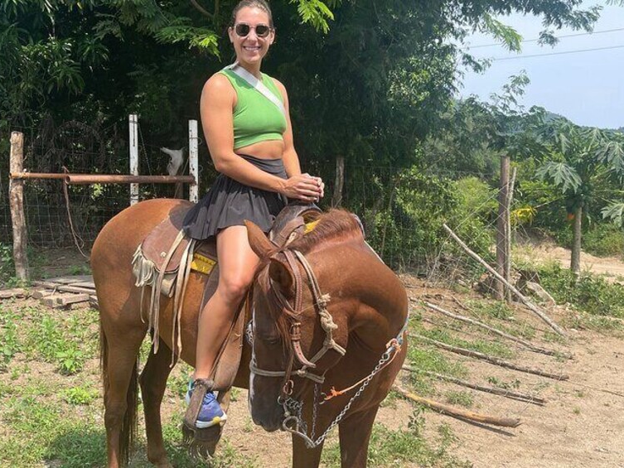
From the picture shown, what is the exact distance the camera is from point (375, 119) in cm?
922

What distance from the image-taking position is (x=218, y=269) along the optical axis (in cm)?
255

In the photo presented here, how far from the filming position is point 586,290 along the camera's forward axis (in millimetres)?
8514

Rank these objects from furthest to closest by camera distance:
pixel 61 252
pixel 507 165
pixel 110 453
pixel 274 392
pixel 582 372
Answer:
pixel 61 252, pixel 507 165, pixel 582 372, pixel 110 453, pixel 274 392

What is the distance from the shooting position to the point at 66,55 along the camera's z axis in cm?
798

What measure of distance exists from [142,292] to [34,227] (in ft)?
23.3

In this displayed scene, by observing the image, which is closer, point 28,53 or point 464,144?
point 28,53

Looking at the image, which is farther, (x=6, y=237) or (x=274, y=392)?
(x=6, y=237)

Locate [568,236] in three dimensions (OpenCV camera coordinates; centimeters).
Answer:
(754, 7, 1626)

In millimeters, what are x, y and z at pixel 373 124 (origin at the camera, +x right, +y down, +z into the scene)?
(1033, -1843, 9318)

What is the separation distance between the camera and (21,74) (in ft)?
26.6

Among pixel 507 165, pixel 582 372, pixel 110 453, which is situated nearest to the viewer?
pixel 110 453

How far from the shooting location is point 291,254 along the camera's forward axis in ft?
6.20

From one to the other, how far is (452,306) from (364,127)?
3414mm

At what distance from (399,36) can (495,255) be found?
3.66 m

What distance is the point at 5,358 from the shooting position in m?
4.72

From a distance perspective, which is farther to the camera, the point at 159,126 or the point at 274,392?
the point at 159,126

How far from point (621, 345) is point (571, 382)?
191 centimetres

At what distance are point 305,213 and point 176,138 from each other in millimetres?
7738

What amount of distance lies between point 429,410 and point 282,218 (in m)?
2.75

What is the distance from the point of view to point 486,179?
9.09 m

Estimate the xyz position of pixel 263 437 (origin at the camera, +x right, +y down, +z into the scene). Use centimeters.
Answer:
(-33, 139, 378)

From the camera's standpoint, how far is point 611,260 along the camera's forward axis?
50.4 feet
